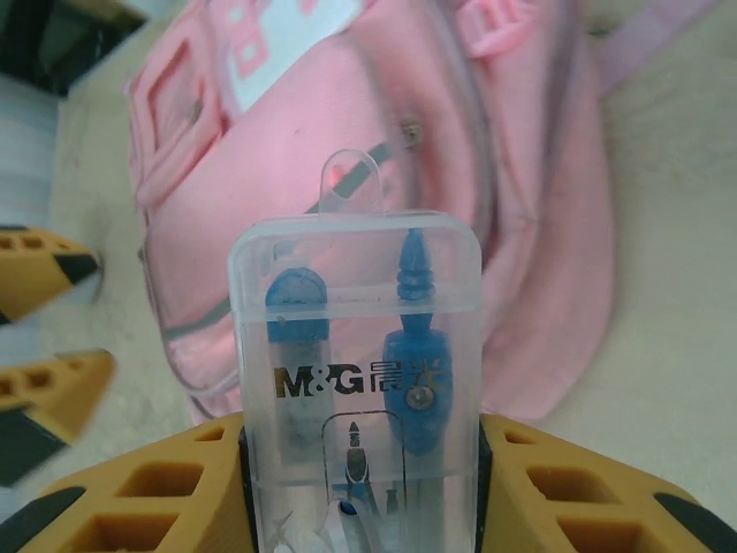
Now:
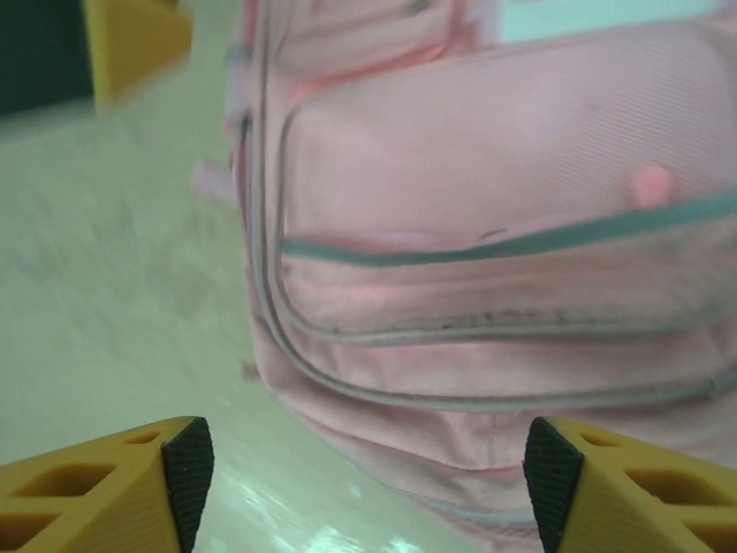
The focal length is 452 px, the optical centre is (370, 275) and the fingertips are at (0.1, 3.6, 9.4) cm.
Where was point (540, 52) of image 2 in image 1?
[265, 106]
